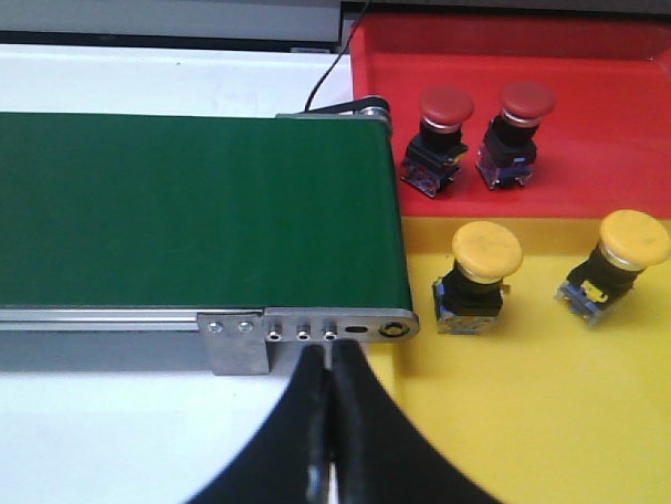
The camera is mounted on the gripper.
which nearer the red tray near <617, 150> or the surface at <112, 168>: surface at <112, 168>
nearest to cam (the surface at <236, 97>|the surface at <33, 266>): surface at <33, 266>
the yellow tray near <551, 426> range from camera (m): 0.313
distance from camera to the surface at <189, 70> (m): 0.516
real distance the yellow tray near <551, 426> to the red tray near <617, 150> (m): 0.263
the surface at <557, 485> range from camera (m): 0.294
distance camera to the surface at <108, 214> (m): 0.310
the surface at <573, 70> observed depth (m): 0.531
